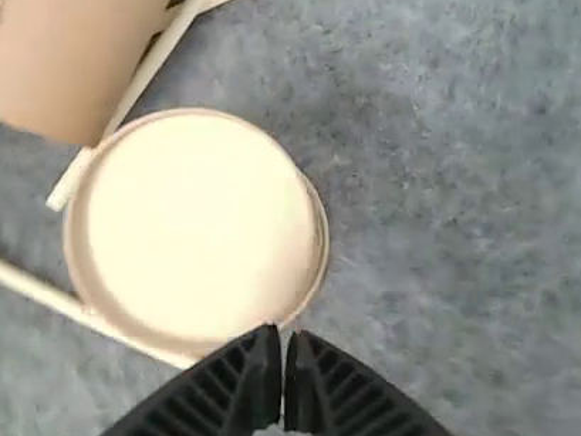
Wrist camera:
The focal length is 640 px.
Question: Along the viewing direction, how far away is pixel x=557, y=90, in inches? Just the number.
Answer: 9.1

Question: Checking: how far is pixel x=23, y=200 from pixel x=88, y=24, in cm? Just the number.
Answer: 7.6

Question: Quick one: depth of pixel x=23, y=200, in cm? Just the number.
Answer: 21.9

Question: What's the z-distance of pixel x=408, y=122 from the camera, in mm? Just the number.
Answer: 229

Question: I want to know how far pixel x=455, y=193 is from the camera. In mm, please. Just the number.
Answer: 228

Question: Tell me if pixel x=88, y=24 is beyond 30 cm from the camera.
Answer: No.

